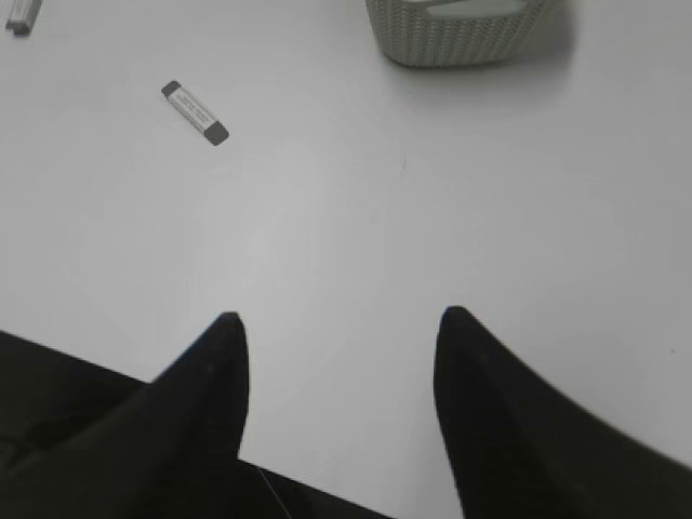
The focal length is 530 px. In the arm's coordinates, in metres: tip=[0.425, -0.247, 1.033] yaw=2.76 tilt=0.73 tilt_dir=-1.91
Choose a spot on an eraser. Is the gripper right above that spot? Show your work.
Eraser: at (193, 110)
Where the gripper would land: (351, 386)
Offset right in the image ~ -0.121 m
Offset up in the image ~ 0.209 m
Image right, in the arm's axes = (cos(yaw), sin(yaw)) = (cos(2.76), sin(2.76)) = (-0.928, 0.372)
Image up, in the arm's axes = (-sin(yaw), cos(yaw)) = (-0.372, -0.928)
Move = offset right * image right + offset up * image up = -0.121 * (-0.928, 0.372) + 0.209 * (-0.372, -0.928) = (0.035, -0.239) m
Goal = tip + move = (0.425, -0.247) + (0.035, -0.239) = (0.460, -0.486) m
Length of the move = sqrt(0.035**2 + (-0.239)**2) = 0.242 m
Lined up (within 0.02 m)? 0.242 >= 0.02, so no
